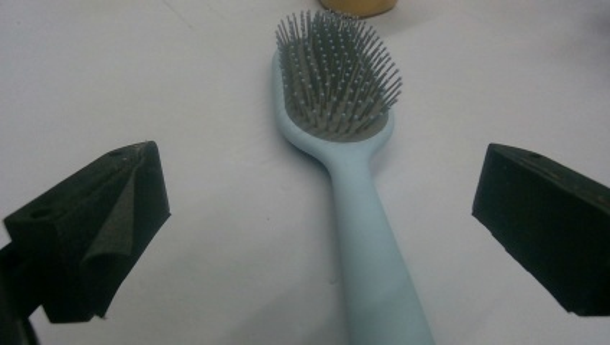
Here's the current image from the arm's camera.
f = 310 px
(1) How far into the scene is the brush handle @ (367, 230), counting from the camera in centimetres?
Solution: The distance from the camera to the brush handle @ (367, 230) is 13.8 cm.
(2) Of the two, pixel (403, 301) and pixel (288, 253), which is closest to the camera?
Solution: Looking at pixel (403, 301) and pixel (288, 253), what sits nearer the lens is pixel (403, 301).
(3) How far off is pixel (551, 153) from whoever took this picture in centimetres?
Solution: Measured from the camera, pixel (551, 153) is 20.2 cm away.
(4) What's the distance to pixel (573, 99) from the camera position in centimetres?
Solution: From where the picture was taken, pixel (573, 99) is about 23.9 cm away.
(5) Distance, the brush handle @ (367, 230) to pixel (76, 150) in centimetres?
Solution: The distance separating the brush handle @ (367, 230) and pixel (76, 150) is roughly 16.5 cm.
